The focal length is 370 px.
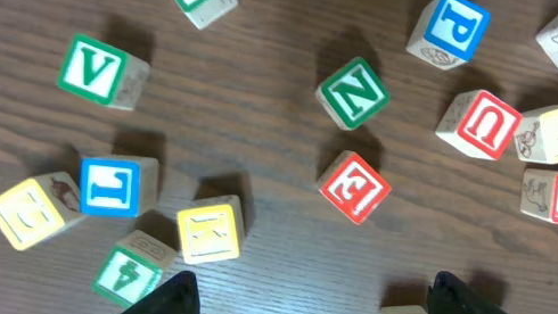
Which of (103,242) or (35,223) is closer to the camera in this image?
(35,223)

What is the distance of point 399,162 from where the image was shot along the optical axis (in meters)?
0.230

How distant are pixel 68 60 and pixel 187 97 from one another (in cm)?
6.2

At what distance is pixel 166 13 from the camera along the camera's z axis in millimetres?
228

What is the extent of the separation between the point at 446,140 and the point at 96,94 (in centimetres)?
20.2

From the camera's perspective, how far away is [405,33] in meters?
0.225

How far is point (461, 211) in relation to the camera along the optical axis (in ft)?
0.758

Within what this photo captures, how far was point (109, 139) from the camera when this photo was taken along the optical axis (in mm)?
234

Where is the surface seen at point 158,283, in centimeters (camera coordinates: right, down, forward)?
(-6.8, 7.2, 21.5)

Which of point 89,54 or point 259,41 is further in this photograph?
point 259,41

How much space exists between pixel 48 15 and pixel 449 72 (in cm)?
24.5

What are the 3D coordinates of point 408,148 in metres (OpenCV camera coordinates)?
(0.082, -0.005, 0.229)

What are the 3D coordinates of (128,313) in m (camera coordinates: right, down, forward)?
(-0.029, 0.030, 0.074)

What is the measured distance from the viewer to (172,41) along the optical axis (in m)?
0.229

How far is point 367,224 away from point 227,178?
0.094 m

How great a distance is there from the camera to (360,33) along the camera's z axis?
0.226 meters

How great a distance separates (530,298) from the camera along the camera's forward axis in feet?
0.766

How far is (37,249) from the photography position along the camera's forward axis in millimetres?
240

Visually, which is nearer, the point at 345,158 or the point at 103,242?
the point at 345,158

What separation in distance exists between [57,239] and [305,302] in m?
0.160

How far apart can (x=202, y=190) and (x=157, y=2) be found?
116 millimetres
